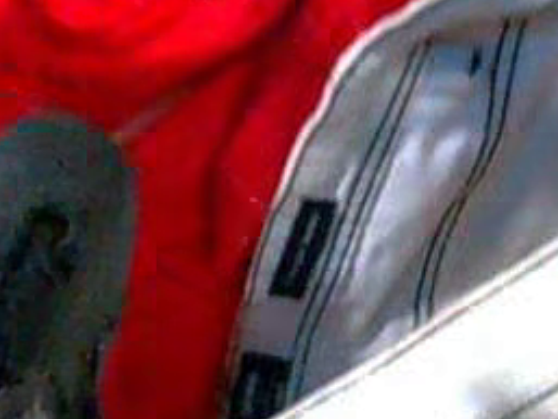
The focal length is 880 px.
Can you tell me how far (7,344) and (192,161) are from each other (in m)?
0.234

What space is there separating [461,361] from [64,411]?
13.4 cm

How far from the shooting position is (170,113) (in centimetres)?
29.5

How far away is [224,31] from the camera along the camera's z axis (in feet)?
0.971

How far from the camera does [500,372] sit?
0.190 meters

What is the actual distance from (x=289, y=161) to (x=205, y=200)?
0.033m

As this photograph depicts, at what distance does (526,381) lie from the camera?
187mm

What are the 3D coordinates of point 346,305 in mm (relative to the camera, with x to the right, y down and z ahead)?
(24, 33, 321)

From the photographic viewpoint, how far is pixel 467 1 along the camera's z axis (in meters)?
0.237

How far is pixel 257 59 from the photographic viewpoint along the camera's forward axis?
30.8cm

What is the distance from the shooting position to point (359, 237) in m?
0.308

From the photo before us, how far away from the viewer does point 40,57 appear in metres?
0.254

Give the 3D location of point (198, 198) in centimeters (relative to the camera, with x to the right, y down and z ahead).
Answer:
(-2.7, -0.4, 30.5)

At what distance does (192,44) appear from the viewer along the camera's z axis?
0.960 feet

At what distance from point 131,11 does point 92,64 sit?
0.093 feet

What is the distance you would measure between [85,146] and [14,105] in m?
0.167

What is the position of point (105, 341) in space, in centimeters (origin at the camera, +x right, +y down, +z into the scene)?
(-1.6, 1.2, 8.4)
